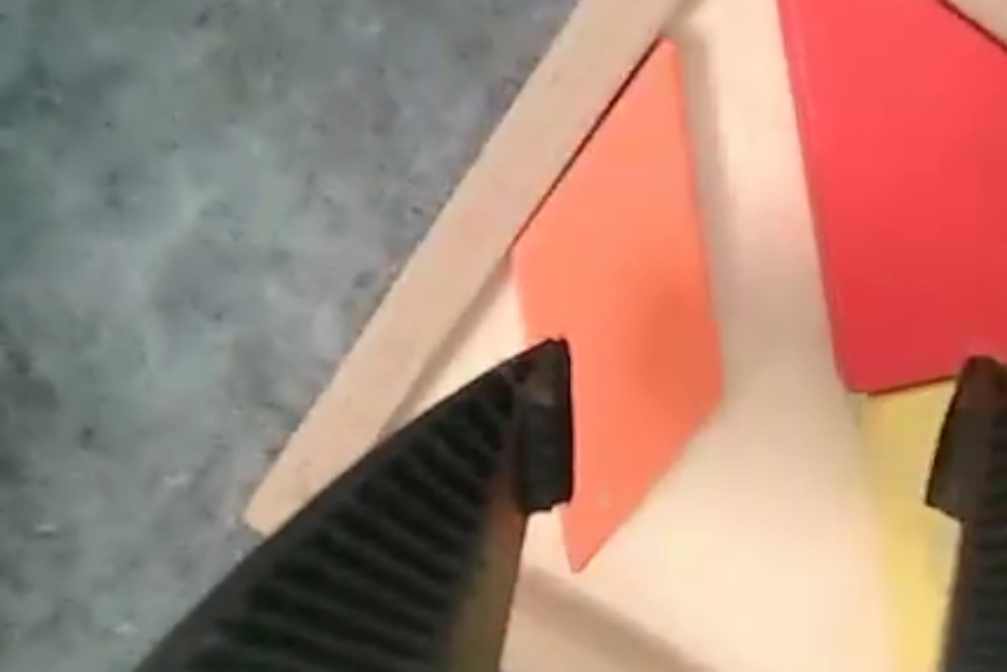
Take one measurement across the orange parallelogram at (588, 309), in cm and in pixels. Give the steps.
Physical size ≈ 2.6 cm
Edge pixels: (521, 319), (709, 293)
Size in pixels = √((709 - 521)² + (319 - 293)²) = 190 px
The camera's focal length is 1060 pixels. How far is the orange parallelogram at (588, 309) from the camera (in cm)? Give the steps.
Distance = focal length × physical size / size in pixels = 1060 × 2.6 / 190 = 14.5 cm
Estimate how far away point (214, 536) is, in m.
0.16
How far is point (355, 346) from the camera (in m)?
0.15
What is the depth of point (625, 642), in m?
0.16
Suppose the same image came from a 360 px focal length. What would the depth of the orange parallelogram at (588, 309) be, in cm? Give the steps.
Distance = focal length × physical size / size in pixels = 360 × 2.6 / 190 = 4.9 cm
